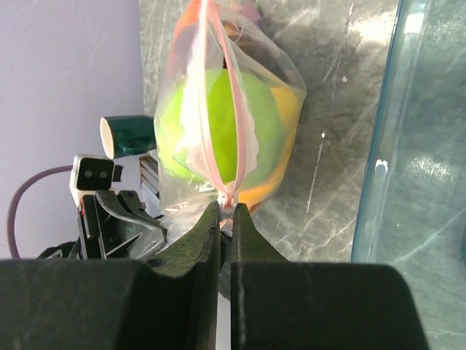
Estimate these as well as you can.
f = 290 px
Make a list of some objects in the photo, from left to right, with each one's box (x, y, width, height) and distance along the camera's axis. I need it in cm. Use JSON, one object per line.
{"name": "dark green cup", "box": [100, 115, 56, 44], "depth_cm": 53.7}
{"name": "clear glass dish", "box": [352, 0, 114, 350], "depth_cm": 23.5}

